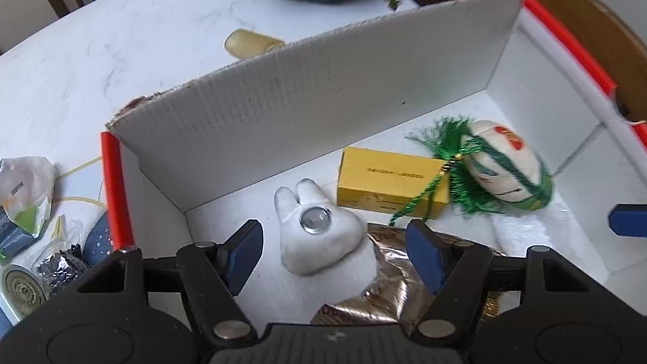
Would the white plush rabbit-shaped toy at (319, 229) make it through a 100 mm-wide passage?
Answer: yes
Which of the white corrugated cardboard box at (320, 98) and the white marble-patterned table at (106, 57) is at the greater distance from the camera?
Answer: white marble-patterned table
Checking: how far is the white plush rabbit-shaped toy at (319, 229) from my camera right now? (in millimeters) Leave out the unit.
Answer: 207
